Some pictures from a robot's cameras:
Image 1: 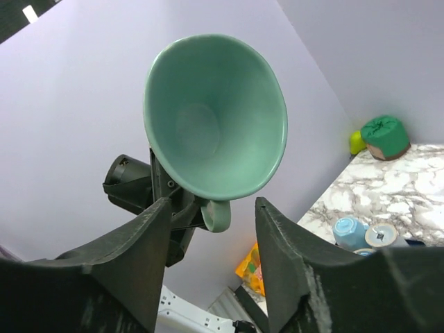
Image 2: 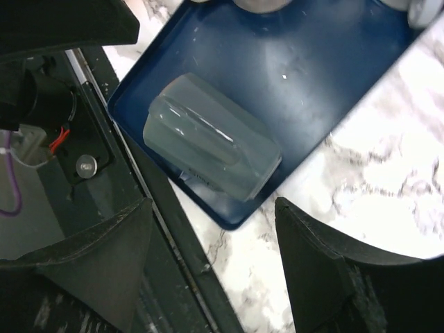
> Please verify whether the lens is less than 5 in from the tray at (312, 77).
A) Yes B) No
B
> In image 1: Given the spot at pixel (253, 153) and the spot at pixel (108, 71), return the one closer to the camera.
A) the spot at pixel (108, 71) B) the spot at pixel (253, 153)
B
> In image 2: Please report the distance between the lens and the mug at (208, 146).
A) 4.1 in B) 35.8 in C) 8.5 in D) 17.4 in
C
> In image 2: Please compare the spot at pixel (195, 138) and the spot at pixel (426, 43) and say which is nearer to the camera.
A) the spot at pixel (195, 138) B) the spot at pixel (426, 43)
A
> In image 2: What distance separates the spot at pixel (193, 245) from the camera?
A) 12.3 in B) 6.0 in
A
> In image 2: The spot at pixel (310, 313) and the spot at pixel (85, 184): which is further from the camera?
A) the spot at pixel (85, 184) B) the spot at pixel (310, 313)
A
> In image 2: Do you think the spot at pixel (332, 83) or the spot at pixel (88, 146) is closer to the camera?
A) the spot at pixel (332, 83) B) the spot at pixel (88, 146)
A
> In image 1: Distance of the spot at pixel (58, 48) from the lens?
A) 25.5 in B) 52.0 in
A
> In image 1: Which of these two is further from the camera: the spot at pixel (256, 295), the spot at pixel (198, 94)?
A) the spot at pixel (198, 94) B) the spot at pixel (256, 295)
B
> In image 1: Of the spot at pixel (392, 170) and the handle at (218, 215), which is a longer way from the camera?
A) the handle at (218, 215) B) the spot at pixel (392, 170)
B
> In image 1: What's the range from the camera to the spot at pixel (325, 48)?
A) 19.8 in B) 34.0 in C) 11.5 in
B
